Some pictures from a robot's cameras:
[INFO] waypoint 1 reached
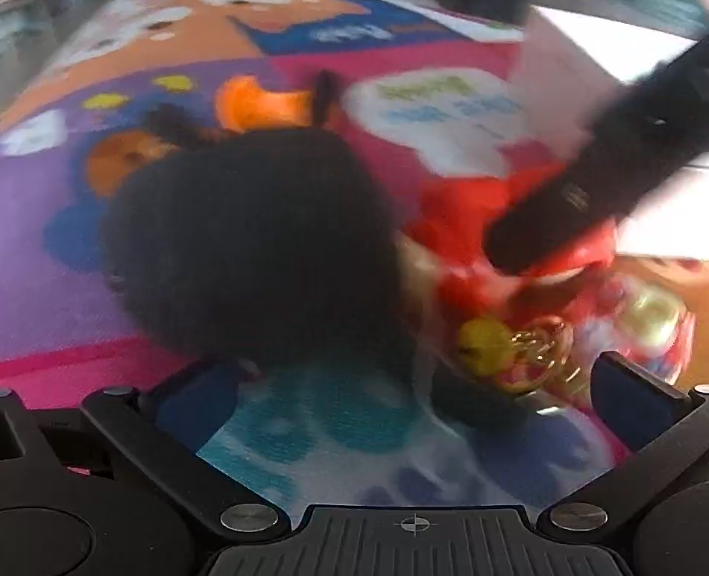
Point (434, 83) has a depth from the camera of 36.7 cm.
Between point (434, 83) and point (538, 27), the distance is 8.4 cm.
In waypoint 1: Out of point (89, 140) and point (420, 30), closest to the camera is point (89, 140).
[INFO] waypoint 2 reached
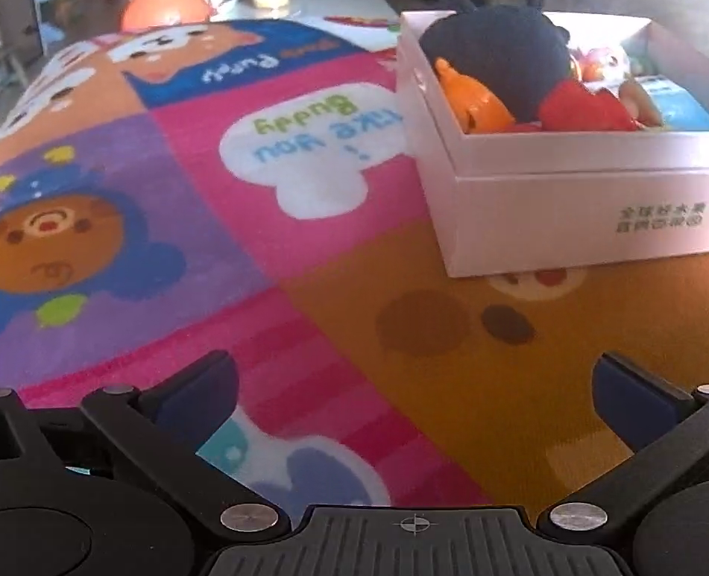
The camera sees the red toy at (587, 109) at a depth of 20.8 cm.
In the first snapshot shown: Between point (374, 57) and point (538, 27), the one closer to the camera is point (538, 27).
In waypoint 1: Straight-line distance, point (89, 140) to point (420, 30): 29.9 cm.
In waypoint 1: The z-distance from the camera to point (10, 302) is 16.7 cm.
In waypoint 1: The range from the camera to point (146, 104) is 27.8 cm.
